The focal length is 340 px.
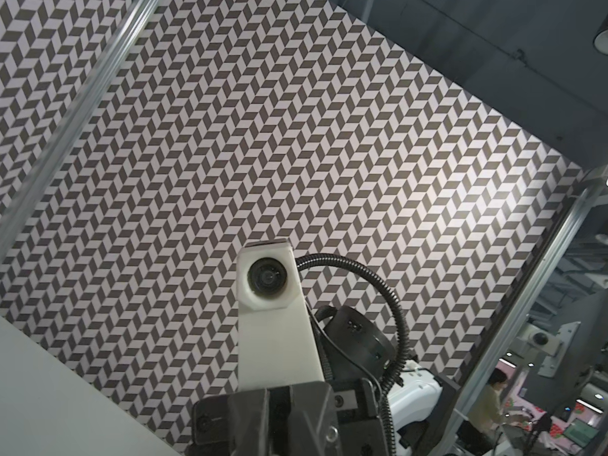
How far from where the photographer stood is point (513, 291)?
0.78m

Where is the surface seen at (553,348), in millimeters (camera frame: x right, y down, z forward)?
(482, 220, 711)

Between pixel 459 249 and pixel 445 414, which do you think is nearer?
pixel 445 414

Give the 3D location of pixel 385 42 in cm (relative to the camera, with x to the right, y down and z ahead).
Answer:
(17.8, -38.5, 78.6)

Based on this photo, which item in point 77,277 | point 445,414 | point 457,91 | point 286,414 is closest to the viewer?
point 286,414

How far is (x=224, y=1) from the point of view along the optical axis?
76.9cm

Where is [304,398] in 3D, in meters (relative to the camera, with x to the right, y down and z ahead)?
(-0.001, 0.076, 0.161)

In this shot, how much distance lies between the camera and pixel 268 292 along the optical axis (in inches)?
7.36

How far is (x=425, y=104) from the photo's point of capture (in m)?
0.79

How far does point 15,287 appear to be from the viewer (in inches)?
28.26

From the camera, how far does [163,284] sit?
74.1 centimetres

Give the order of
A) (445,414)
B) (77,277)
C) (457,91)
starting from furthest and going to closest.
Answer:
(457,91) > (77,277) > (445,414)

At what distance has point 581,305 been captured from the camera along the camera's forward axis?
723mm

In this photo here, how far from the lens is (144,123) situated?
0.75m

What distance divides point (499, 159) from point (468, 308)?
31.2cm

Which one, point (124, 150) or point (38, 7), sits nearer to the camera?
point (38, 7)

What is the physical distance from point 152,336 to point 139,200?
290 mm

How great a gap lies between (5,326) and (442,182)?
957mm

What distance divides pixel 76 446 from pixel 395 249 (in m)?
0.69

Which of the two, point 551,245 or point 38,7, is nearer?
point 38,7

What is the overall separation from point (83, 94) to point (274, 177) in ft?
1.51

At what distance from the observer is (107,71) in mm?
730

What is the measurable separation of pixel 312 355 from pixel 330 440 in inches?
1.46
